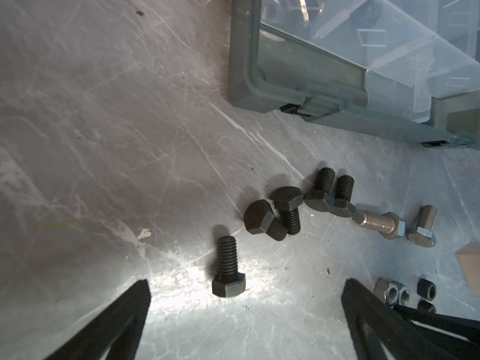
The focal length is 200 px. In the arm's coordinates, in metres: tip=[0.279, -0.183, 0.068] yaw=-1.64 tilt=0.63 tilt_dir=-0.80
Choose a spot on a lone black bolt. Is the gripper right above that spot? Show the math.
Lone black bolt: at (228, 269)
Spot straight below the gripper: (211, 251)
Offset right in the image ≈ 0.008 m
Offset up in the image ≈ -0.007 m
Image right, in the arm's axes = (cos(yaw), sin(yaw)) = (cos(-1.64), sin(-1.64)) = (-0.069, -0.998)
Image up, in the arm's axes = (-sin(yaw), cos(yaw)) = (0.998, -0.069)
Move = offset right × image right + offset up × image up = 0.008 × (-0.069, -0.998) + (-0.007) × (0.998, -0.069) = (-0.008, -0.008) m
Goal = tip + move = (0.279, -0.183) + (-0.008, -0.008) = (0.271, -0.191) m
Length of the move = √((-0.008)² + (-0.008)²) = 0.011 m
Lined up (within 0.02 m)? 0.011 < 0.02, so yes
